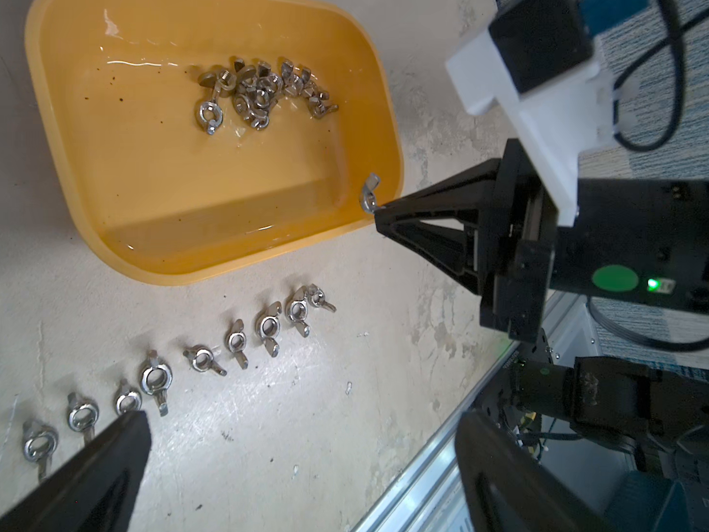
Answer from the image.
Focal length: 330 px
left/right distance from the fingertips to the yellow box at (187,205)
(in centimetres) 8.9 cm to the left
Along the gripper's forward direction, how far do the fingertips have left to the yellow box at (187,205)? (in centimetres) 16.6 cm
